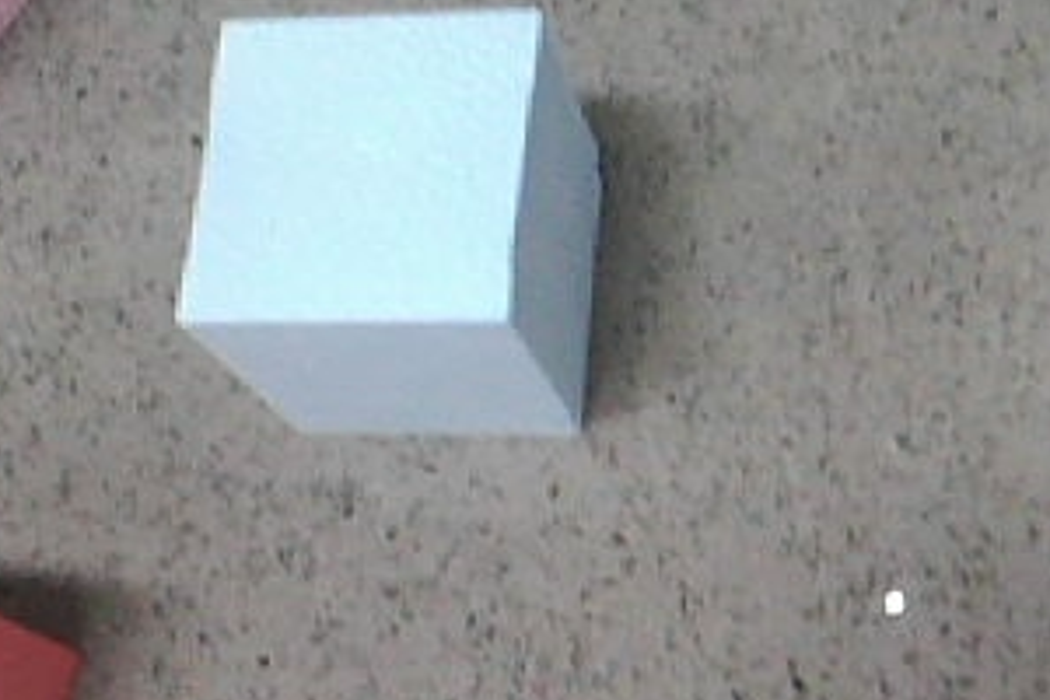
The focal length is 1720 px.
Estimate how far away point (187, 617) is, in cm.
34.4
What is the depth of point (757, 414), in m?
0.333
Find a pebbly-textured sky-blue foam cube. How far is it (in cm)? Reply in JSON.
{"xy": [390, 271], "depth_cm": 28.7}
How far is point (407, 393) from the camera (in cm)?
32.2
